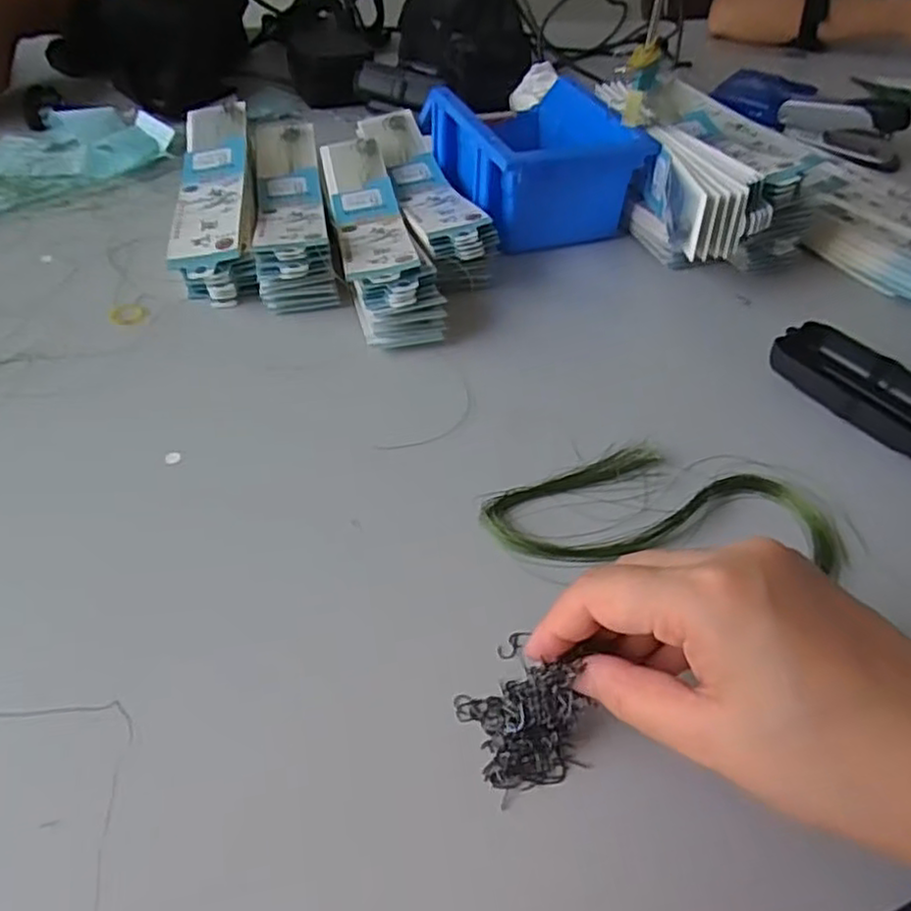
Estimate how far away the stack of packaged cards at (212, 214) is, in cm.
50.9
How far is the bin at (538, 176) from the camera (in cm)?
56.4
